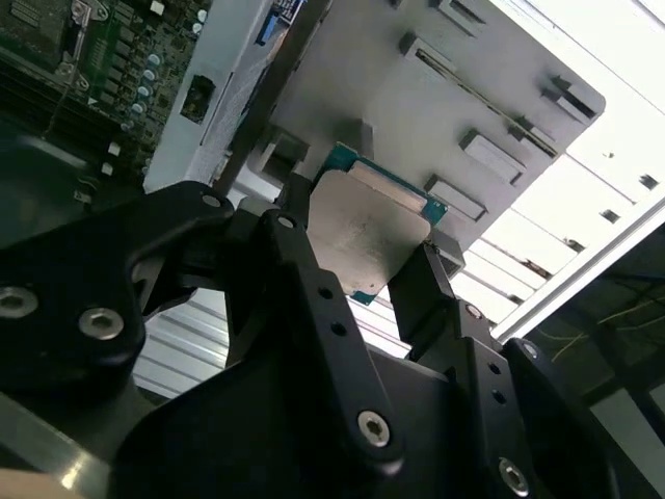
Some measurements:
Depth comparison of the surface at [186, 203] and the cpu at [369, 235]: the farther is the cpu at [369, 235].
The vector from the surface at [308, 94] to the cpu at [369, 235] has a length of 22 centimeters.
In the comparison between the surface at [191, 217] and the surface at [493, 207], the closer to the camera is the surface at [191, 217].
Judging by eye, the surface at [534, 276] is 42 centimeters from the camera.
Measured from the camera, the surface at [308, 94] is 32 centimeters away.
In this photo, of the surface at [649, 379] and the surface at [521, 95], the one closer to the camera is the surface at [521, 95].
